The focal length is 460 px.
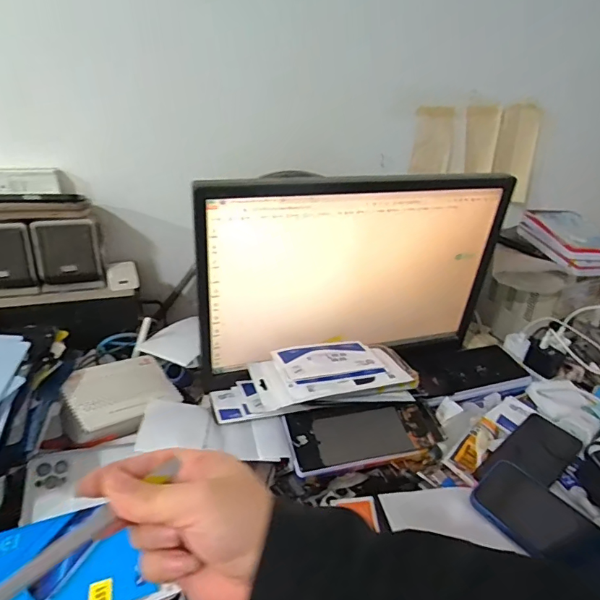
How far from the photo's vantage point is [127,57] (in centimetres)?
86.9

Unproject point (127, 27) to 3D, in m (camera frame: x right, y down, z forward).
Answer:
(-0.327, -0.516, 0.863)

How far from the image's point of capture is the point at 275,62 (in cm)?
89.5

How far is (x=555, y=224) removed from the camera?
35.14 inches

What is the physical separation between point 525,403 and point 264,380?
0.42 m

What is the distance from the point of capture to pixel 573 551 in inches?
20.36

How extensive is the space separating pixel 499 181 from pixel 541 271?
0.936 feet

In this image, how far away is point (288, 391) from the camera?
57.2 cm

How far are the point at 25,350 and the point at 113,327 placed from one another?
0.462 ft

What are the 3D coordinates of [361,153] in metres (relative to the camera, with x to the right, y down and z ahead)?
(0.115, -0.276, 0.859)

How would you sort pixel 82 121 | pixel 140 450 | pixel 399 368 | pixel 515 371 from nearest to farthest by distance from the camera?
pixel 140 450 < pixel 399 368 < pixel 515 371 < pixel 82 121

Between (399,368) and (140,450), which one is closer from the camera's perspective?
(140,450)

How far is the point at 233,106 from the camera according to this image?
3.143 ft

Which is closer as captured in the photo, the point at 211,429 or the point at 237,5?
the point at 211,429

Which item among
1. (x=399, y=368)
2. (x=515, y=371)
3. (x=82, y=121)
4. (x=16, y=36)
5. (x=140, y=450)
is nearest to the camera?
(x=140, y=450)

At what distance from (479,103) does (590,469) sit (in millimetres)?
600

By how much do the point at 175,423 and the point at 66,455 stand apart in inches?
4.91

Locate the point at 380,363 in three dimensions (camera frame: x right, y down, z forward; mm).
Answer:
(112, 88, 634)

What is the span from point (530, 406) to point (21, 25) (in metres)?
1.08

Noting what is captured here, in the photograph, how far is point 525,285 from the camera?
0.83 meters

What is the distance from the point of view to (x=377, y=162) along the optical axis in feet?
2.74

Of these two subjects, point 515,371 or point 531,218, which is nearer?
point 515,371

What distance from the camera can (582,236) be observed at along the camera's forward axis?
821 millimetres
